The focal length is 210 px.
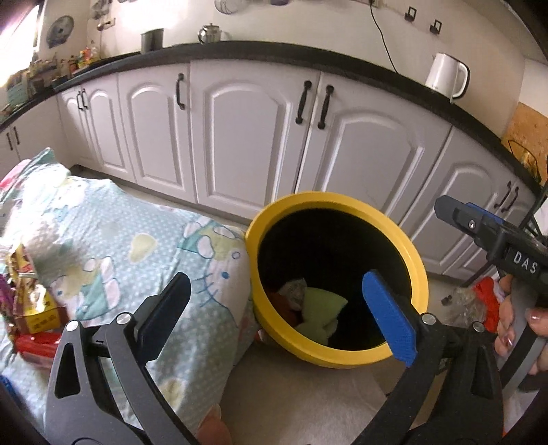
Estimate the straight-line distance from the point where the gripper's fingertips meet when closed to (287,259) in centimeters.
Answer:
28.6

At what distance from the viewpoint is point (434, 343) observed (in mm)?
49

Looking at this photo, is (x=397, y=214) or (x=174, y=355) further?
(x=397, y=214)

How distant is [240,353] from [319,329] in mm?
229

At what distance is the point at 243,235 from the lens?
10.05 inches

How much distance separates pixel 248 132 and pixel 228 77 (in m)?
0.182

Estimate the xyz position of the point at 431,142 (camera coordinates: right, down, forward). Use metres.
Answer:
(0.443, -0.211, 0.442)

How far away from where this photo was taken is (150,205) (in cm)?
22.3

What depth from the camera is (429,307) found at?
739 mm

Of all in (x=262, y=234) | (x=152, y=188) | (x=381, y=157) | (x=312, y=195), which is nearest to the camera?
(x=262, y=234)

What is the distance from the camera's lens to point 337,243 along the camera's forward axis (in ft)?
1.276

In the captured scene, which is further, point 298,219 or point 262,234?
point 298,219

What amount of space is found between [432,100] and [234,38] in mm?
1015

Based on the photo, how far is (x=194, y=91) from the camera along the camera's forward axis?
54.3 cm

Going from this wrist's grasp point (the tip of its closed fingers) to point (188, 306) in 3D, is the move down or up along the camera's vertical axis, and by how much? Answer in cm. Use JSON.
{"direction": "down", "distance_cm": 3.3}

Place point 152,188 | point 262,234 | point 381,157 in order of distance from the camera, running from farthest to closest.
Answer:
point 152,188 > point 381,157 > point 262,234

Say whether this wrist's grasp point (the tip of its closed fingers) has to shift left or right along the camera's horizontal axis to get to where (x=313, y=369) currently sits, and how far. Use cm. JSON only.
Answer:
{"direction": "right", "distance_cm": 4.4}

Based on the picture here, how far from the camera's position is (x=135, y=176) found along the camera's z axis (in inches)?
35.19

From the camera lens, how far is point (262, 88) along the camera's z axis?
0.498 metres

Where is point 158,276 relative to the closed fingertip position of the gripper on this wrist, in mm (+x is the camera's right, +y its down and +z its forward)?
(-98, 15, 26)

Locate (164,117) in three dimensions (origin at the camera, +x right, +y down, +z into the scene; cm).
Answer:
(-39.8, -36.5, 63.2)

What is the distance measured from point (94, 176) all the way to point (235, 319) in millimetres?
1545

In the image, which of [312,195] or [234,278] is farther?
[312,195]

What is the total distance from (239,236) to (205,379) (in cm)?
15.5

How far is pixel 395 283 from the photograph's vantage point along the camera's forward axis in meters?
0.292

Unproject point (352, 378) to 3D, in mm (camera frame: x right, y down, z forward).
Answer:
(95, 194, 188)

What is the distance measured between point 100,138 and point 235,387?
4.070ft
